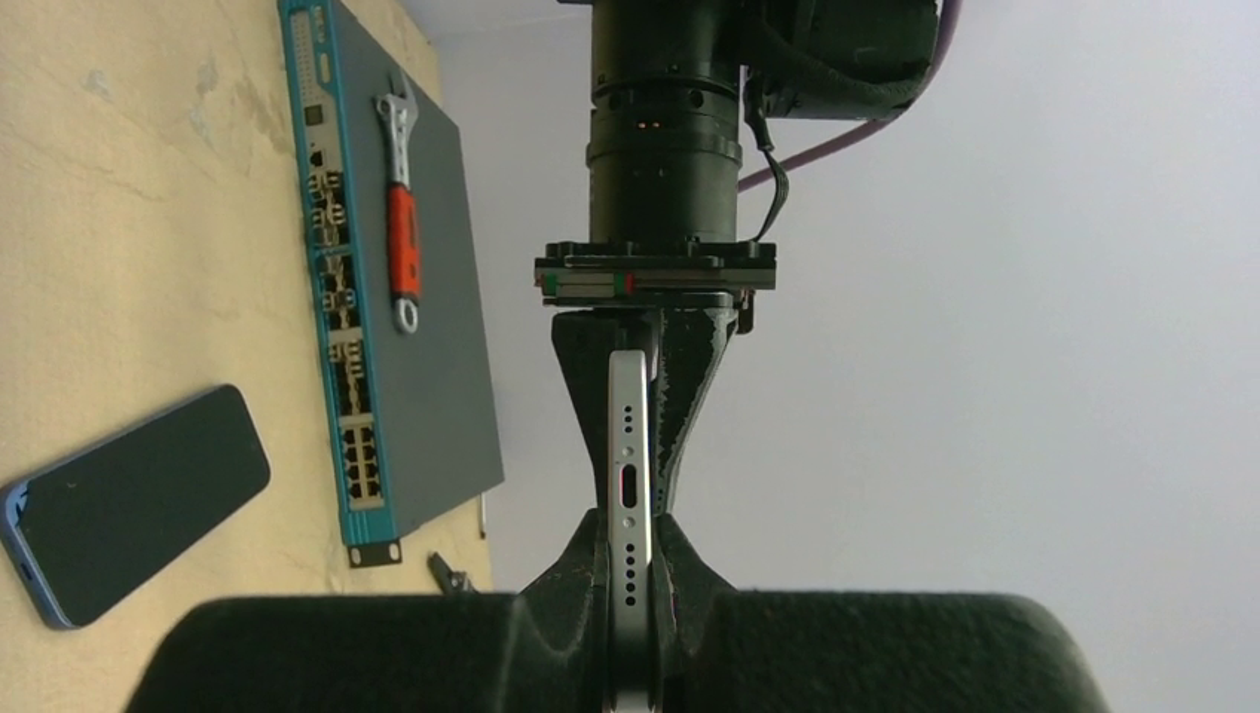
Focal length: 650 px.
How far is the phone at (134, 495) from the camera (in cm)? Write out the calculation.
Physical size ≈ 6.9 cm
Opposite edges: (108, 440), (167, 563)
Size in pixels = √((167 − 108)² + (563 − 440)²) = 136 px
Depth = focal length × physical size / size in pixels = 650 × 6.9 / 136 = 33.0 cm
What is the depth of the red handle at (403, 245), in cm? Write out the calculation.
Physical size ≈ 10.4 cm
Opposite edges: (399, 184), (407, 298)
Size in pixels = √((407 − 399)² + (298 − 184)²) = 114 px
Depth = focal length × physical size / size in pixels = 650 × 10.4 / 114 = 59.3 cm
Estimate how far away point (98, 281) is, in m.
0.320
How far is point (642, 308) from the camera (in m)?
0.210
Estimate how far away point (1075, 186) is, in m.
0.807
